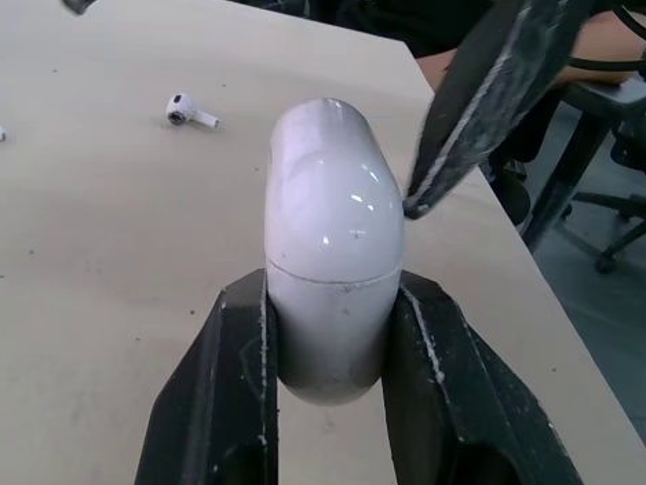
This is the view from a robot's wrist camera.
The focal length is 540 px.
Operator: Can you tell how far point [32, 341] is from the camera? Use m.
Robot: 0.152m
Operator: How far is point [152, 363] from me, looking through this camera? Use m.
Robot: 0.158m
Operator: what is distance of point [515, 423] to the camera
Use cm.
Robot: 6.4cm
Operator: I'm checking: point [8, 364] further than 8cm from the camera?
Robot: yes
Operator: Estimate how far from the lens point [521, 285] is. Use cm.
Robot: 25.1cm
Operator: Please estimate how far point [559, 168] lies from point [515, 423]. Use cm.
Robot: 87.6cm
